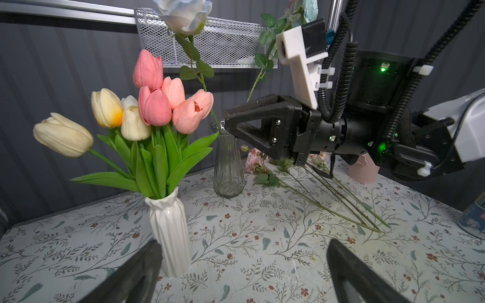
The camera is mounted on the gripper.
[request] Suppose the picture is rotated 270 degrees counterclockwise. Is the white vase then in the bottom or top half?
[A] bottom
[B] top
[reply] B
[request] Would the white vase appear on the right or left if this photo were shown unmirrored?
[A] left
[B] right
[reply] A
